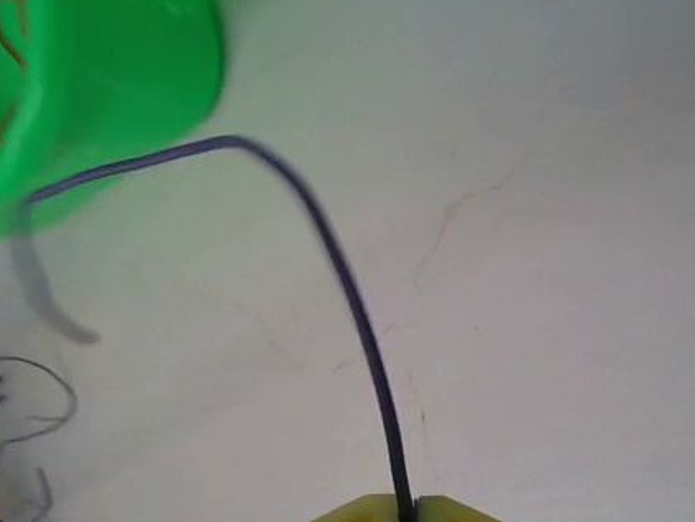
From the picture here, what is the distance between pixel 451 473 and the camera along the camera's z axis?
22.8cm

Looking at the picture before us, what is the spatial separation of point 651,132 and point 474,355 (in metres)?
0.092

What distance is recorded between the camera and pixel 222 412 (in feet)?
1.023

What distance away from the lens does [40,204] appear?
1.214 feet

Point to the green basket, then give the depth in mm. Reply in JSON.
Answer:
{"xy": [132, 86], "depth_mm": 252}

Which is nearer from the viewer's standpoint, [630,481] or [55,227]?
[630,481]

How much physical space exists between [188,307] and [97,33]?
5.53 inches

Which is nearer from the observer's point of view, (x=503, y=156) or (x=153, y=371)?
(x=503, y=156)

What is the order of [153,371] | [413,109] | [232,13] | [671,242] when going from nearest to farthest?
[671,242] < [413,109] < [232,13] < [153,371]

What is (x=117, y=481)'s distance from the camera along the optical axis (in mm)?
378

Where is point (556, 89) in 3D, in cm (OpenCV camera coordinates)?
(6.4, -5.3, 19.7)

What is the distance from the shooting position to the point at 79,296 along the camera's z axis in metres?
0.392

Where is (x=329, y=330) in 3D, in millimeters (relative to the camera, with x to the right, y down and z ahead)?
(-7, 29, 264)

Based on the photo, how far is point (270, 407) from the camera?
0.290m

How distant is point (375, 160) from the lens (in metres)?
0.244

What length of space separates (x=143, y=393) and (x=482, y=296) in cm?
21.6

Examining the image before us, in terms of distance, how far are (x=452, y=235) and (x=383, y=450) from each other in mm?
89

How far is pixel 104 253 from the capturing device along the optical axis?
37.0 cm
